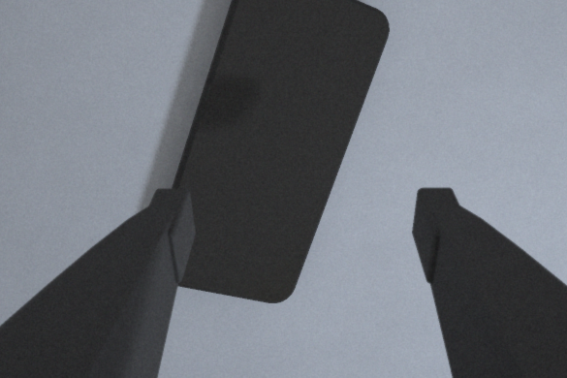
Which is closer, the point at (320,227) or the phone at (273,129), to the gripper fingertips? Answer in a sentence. My pick is the phone at (273,129).
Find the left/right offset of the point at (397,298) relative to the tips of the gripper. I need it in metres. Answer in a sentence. My estimate is 0.052 metres right.
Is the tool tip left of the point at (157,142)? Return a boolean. false
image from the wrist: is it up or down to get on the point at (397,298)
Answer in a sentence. It's down.
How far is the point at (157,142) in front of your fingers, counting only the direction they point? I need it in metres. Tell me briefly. Still 0.090 metres.
